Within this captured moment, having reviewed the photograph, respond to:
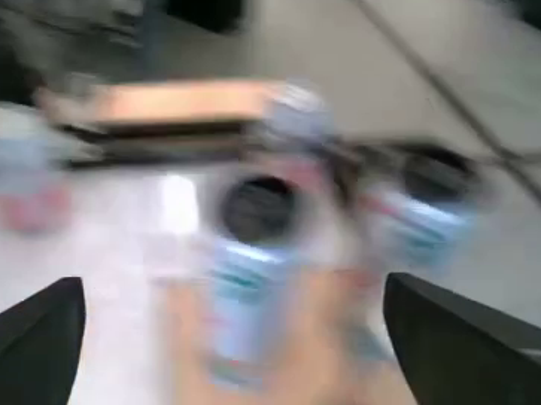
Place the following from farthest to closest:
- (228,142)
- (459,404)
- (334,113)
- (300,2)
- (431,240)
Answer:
(300,2) → (334,113) → (228,142) → (431,240) → (459,404)

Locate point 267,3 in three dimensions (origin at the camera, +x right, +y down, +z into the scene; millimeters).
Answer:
(-32, -1239, 3089)

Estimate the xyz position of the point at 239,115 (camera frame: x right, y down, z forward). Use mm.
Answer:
(-44, -116, 649)

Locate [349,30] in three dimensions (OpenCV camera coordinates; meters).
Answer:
(0.435, -0.985, 2.913)

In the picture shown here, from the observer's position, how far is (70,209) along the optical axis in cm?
50.3

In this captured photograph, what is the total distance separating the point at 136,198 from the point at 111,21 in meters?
2.284

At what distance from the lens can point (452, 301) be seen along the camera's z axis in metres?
0.094

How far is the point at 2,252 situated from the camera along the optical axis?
0.448 metres

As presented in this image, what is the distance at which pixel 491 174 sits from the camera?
2.038 meters

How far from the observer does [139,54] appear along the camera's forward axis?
2.415 metres

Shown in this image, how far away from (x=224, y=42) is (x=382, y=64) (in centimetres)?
83.5

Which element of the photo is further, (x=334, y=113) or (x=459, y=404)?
(x=334, y=113)

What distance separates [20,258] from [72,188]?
0.363 feet

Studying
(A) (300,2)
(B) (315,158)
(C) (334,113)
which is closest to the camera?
(B) (315,158)

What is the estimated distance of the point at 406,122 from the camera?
2.262 meters

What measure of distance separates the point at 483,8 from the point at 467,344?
3681 mm

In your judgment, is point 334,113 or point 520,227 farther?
point 334,113

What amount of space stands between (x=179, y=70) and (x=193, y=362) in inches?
87.86

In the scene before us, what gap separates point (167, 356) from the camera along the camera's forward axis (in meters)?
0.394

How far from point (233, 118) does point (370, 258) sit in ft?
1.230

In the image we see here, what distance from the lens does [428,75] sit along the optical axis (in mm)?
2609

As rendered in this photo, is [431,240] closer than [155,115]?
Yes

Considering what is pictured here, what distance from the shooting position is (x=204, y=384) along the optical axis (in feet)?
1.091
